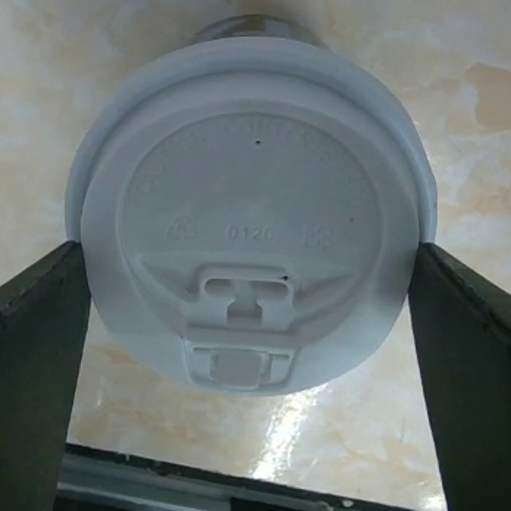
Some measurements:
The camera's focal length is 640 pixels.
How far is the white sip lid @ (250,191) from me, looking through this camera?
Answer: ~13.6 centimeters
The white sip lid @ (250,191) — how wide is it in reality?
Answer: ~8.1 centimeters
